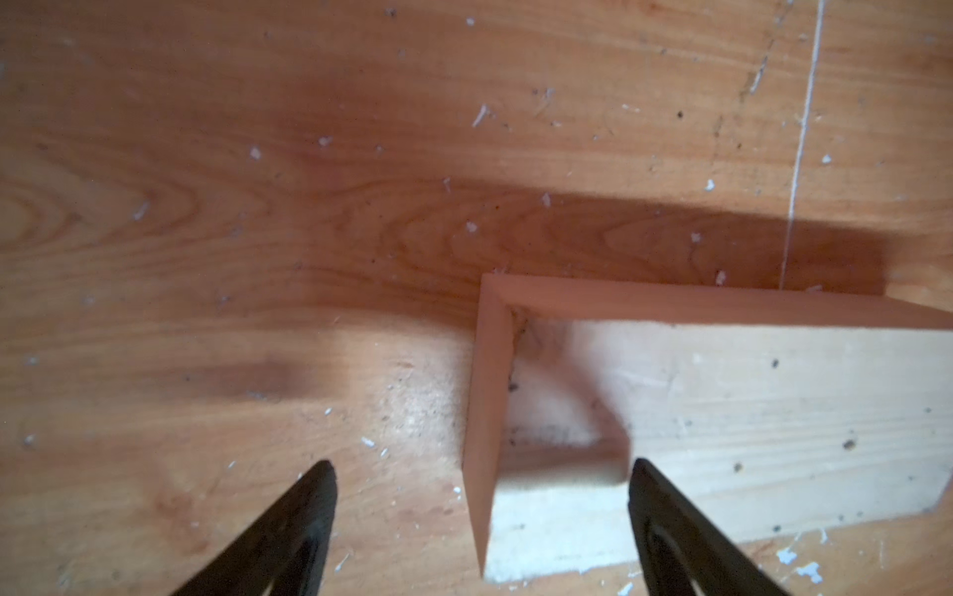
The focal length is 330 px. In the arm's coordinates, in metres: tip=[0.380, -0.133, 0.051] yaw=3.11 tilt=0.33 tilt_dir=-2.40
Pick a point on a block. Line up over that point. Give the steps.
Block: at (722, 412)
Spot straight below the gripper: (482, 476)
Offset right in the image: about 0.072 m
Offset up in the image: about 0.012 m
Image right, in the arm's axes = (cos(yaw), sin(yaw)) = (cos(3.11), sin(3.11)) = (-1.000, 0.032)
Image up, in the arm's axes = (-sin(yaw), cos(yaw)) = (-0.032, -1.000)
Move = offset right * image right + offset up * image up = 0.072 * (-1.000, 0.032) + 0.012 * (-0.032, -1.000) = (-0.072, -0.010) m
Goal = tip + move = (0.380, -0.133) + (-0.072, -0.010) = (0.308, -0.143) m
Length of the move = sqrt((-0.072)^2 + (-0.010)^2) = 0.073 m
Lined up before the move (within 0.02 m)? 0.073 >= 0.02, so no
